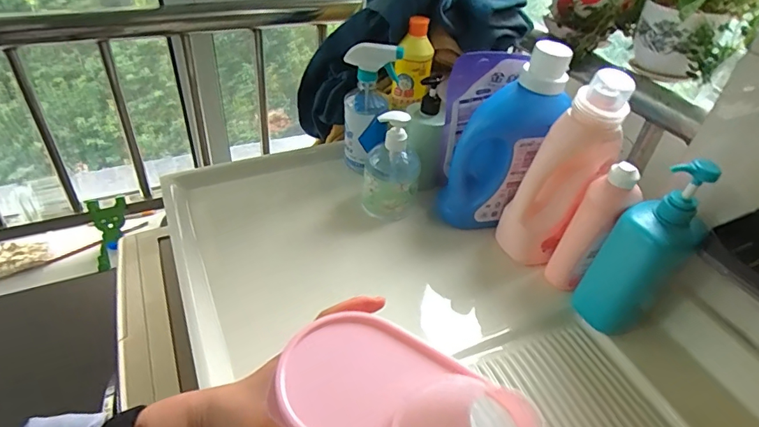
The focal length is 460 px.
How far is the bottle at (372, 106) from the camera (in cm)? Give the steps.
Edges: (376, 43), (350, 168)
Physical span: about 20.6 cm
Span in the image = sqrt((376 - 350)^2 + (168 - 43)^2) = 128 px
Depth = focal length * physical span / span in the image = 460 * 20.6 / 128 = 74.0 cm
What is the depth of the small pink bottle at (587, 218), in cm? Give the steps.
Edges: (635, 166), (548, 280)
Physical span: about 18.5 cm
Span in the image = sqrt((635 - 548)^2 + (280 - 166)^2) = 143 px
Depth = focal length * physical span / span in the image = 460 * 18.5 / 143 = 59.5 cm
